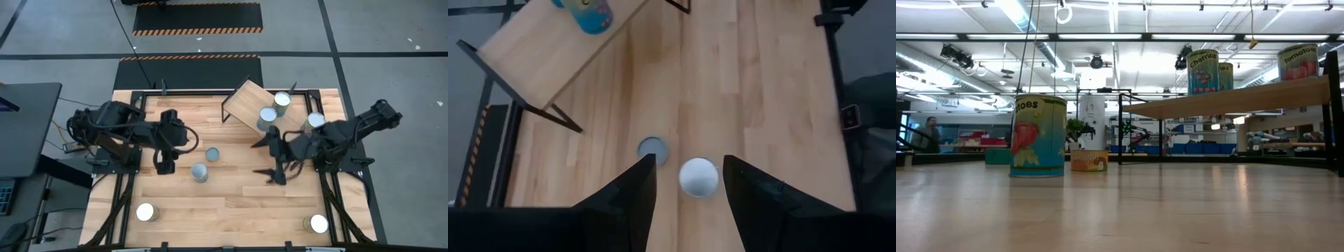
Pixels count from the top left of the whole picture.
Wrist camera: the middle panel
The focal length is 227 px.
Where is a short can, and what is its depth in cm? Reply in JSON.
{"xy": [652, 148], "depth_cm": 46.6}
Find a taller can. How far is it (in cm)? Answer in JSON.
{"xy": [697, 176], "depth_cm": 37.7}
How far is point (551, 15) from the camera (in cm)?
43.3
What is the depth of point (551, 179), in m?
0.502
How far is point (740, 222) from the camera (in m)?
0.086
